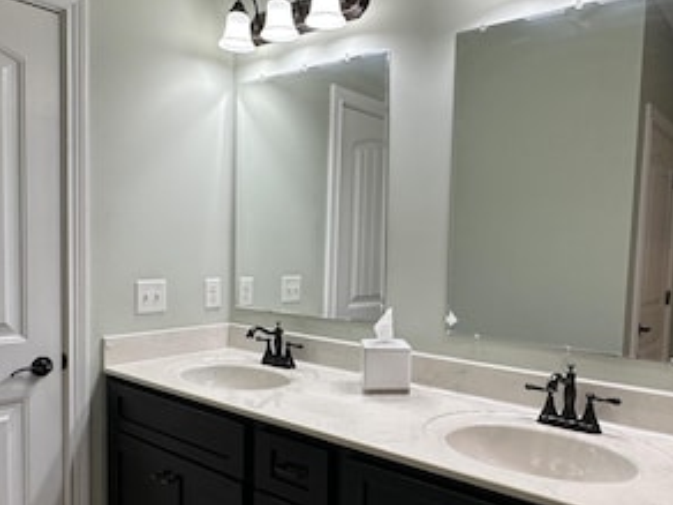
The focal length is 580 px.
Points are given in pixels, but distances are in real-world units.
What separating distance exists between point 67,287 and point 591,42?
67.4 inches

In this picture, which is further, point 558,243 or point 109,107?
point 109,107

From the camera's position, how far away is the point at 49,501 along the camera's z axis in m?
1.90

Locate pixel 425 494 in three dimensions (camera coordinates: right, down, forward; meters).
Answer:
(0.19, 0.50, 1.17)

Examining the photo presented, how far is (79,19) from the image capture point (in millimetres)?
1950

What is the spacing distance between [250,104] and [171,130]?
0.35 meters

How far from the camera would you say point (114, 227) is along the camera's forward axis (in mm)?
2057

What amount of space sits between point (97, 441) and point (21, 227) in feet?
2.52

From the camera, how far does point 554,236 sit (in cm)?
159

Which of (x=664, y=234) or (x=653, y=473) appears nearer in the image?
(x=653, y=473)

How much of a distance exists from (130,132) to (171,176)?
0.70 ft

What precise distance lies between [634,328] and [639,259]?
18cm

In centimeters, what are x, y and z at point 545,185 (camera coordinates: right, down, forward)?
(59, -18, 161)

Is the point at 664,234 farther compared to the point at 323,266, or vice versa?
the point at 323,266

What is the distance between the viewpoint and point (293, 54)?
226 cm

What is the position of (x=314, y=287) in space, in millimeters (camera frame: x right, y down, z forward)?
(-73, 136, 2158)

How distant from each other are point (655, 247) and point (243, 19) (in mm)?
1606

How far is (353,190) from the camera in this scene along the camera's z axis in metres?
2.05

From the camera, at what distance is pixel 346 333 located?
2061 millimetres

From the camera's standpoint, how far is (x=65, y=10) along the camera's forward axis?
1920mm

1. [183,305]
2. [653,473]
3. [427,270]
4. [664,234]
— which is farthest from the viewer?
[183,305]

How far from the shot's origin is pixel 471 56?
1.75 meters

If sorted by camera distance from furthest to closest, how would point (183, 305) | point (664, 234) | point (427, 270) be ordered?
point (183, 305) → point (427, 270) → point (664, 234)
